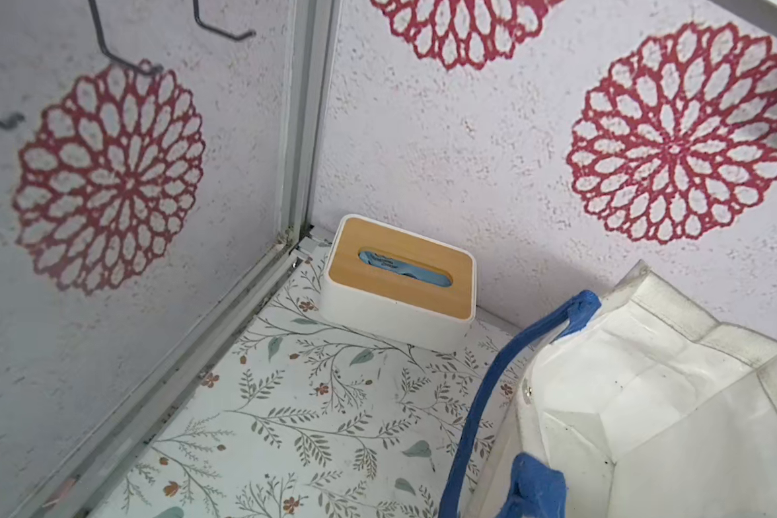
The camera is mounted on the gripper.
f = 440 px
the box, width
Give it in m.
0.178
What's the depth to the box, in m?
0.516
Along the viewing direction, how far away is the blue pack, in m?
0.534
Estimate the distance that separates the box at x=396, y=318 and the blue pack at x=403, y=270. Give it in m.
0.057
